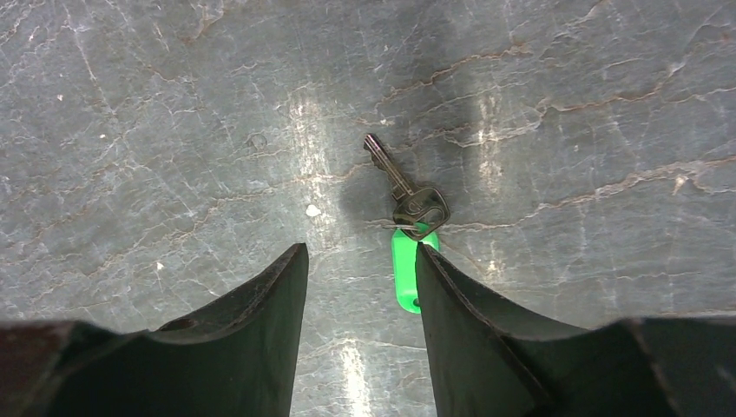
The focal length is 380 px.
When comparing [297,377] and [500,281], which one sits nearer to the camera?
[500,281]

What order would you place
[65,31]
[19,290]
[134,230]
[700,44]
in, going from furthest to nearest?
[19,290]
[134,230]
[65,31]
[700,44]

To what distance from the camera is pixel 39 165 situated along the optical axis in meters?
0.197

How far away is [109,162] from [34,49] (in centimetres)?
5.9

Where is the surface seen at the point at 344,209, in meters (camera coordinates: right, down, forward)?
(-0.011, 0.000, 0.179)

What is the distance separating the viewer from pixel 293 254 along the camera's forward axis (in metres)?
0.130

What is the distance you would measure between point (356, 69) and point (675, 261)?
163 mm

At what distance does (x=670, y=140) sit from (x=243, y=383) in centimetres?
17.4

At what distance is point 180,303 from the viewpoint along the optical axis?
0.215 metres

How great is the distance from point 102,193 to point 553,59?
225 millimetres

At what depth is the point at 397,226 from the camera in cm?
17.5

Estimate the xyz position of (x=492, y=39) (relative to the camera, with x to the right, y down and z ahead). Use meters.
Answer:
(0.049, -0.066, 0.145)

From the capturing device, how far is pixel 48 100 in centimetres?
18.4

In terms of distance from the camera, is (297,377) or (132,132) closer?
(132,132)

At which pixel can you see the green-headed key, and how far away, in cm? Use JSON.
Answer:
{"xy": [405, 274], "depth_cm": 18.1}

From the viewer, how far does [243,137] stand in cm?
17.5

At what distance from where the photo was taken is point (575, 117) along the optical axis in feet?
0.492

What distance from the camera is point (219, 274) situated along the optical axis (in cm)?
20.3
